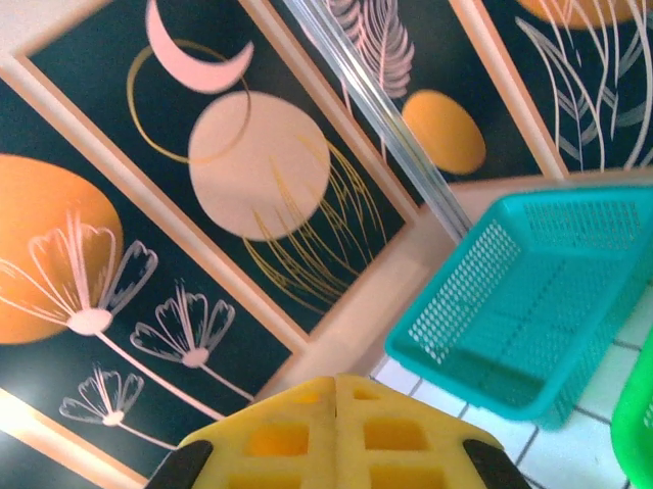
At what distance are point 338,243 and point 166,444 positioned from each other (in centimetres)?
45.8

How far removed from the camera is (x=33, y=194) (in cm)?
55.5

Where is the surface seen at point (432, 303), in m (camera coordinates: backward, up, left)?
(-0.636, -0.094, -0.168)

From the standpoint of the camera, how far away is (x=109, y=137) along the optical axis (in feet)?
1.946

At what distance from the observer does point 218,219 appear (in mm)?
674

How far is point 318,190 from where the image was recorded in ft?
2.466

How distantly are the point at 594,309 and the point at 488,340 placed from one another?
0.206m

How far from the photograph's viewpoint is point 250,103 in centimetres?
68.5

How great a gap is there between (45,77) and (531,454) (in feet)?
2.594

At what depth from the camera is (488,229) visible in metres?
0.678

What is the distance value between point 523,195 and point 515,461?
0.396 meters

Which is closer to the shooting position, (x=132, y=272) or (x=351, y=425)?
(x=351, y=425)

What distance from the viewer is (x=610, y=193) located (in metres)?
0.535

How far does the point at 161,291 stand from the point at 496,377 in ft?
1.703

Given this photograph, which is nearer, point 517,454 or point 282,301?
point 517,454

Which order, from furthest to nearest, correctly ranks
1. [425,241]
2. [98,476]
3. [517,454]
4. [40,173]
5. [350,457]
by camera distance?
[425,241], [98,476], [40,173], [517,454], [350,457]

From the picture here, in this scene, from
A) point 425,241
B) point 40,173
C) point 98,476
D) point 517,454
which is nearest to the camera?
point 517,454

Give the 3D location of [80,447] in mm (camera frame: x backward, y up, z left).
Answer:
(-603, -309, 375)

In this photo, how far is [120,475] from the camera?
630 mm

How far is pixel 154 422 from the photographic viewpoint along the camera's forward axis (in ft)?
2.129

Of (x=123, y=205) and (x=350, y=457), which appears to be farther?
(x=123, y=205)

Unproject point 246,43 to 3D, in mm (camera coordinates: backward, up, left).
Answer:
(-673, 336, 133)

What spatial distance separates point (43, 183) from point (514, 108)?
682 mm
